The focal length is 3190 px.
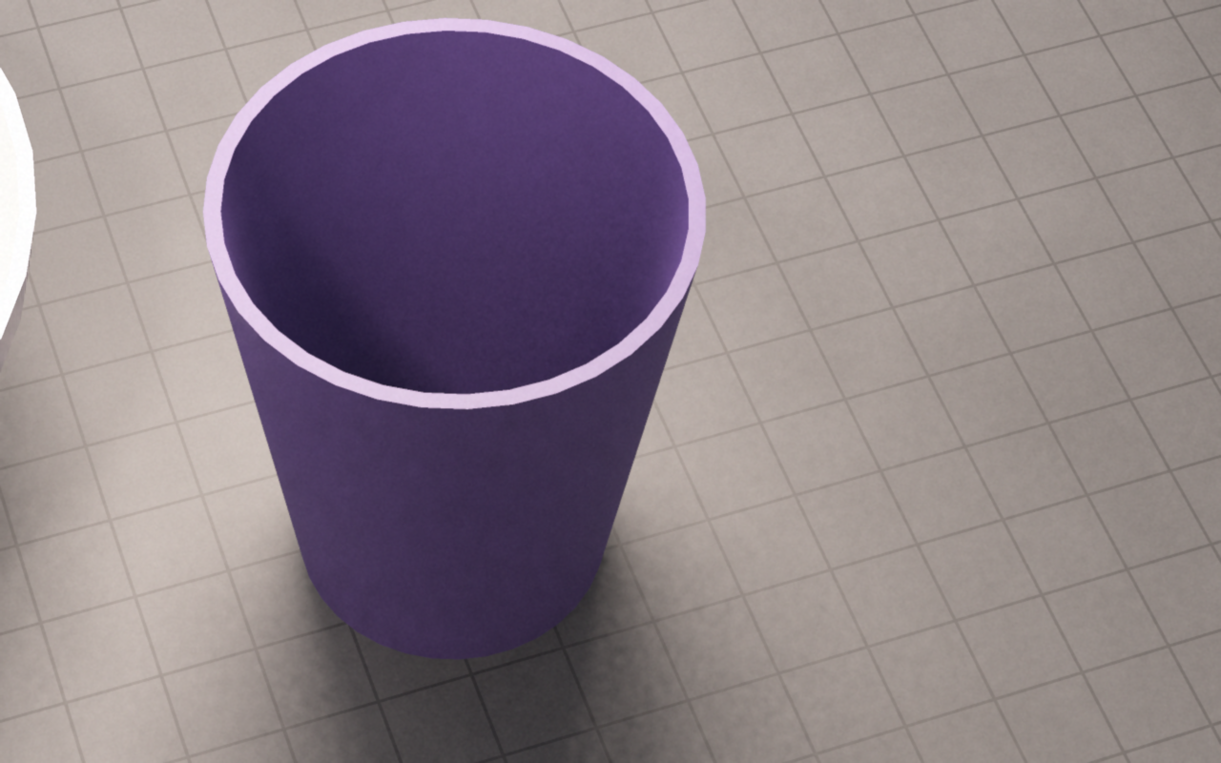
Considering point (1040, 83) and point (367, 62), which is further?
point (1040, 83)

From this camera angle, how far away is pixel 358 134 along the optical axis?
0.599 m

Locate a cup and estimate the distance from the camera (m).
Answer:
(453, 280), 0.634 m

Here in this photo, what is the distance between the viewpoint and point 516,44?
1.929 ft

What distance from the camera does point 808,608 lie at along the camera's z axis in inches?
25.18

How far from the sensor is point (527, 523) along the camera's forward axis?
582mm

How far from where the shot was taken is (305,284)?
613 mm

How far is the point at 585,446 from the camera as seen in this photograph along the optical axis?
56.6 centimetres

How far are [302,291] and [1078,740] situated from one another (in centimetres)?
17.5

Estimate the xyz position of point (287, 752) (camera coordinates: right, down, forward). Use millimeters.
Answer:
(-62, 71, 615)

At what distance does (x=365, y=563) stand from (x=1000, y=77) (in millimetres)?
212

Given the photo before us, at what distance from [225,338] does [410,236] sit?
2.66 inches

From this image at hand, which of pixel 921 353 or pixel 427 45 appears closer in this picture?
pixel 427 45

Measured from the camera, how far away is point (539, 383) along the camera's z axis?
541 mm

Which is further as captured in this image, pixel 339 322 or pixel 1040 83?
pixel 1040 83

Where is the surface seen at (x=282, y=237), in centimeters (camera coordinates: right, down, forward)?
(-6.1, -2.7, 59.8)

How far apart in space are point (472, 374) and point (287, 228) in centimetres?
6.9

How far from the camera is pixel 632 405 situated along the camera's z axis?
569 mm
